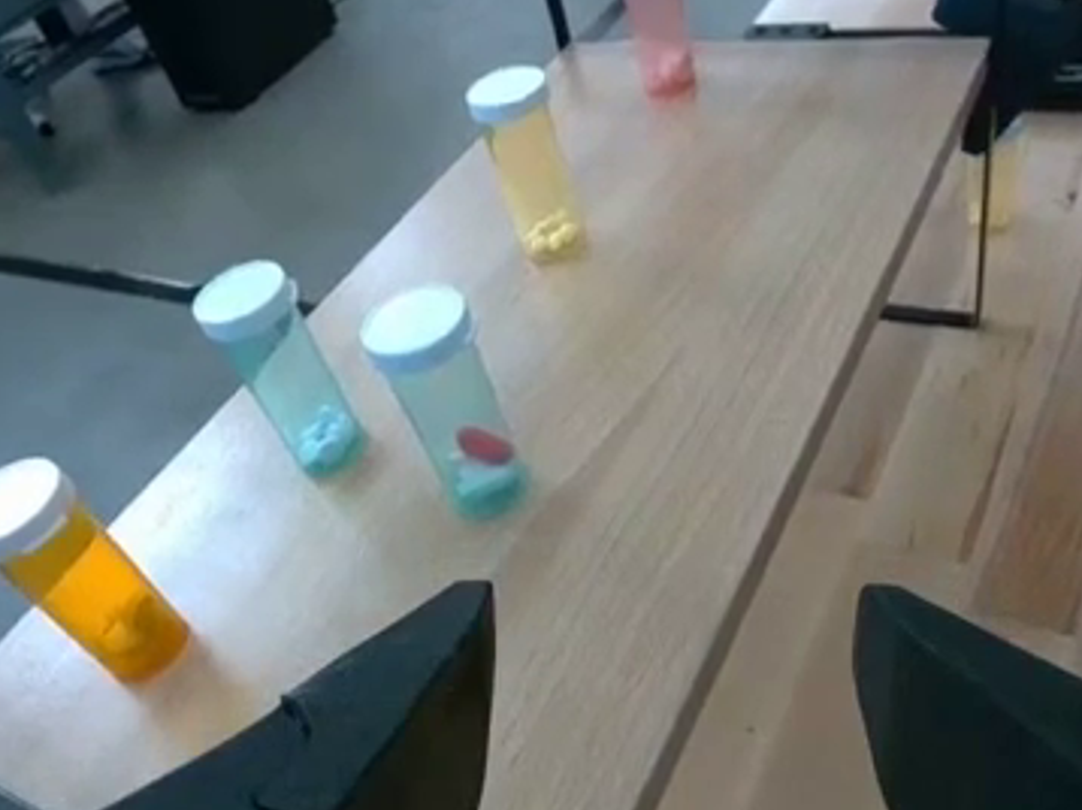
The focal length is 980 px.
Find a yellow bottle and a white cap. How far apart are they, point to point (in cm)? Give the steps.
Yellow bottle: at (25, 527), depth ~ 21.6 cm
White cap: at (412, 333), depth ~ 23.2 cm
Difference across the image ~ 9.5 cm
Depth difference = 23.2 - 21.6 = 1.6 cm
Straight-line distance = sqrt(difference across the image**2 + depth difference**2) = sqrt(9.5**2 + 1.6**2) = 9.6 cm
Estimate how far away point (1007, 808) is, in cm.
7.6
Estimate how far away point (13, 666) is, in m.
0.273
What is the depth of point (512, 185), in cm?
33.8
